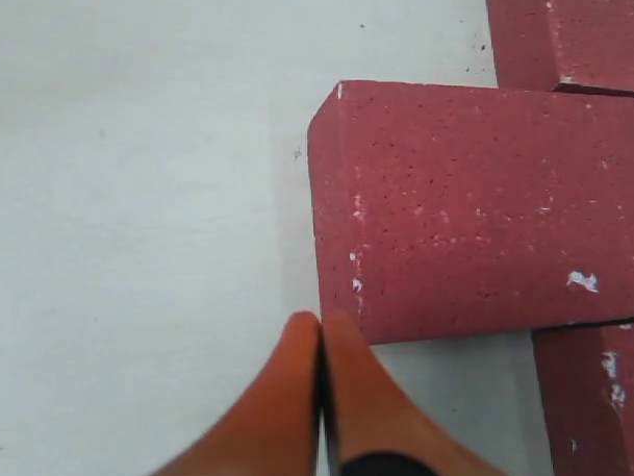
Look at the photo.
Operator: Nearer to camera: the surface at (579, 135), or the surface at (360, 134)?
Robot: surface at (360, 134)
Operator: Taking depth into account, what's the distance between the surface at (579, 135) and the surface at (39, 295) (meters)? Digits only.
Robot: 0.270
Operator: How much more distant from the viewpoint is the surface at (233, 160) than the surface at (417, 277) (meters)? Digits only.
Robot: 0.037
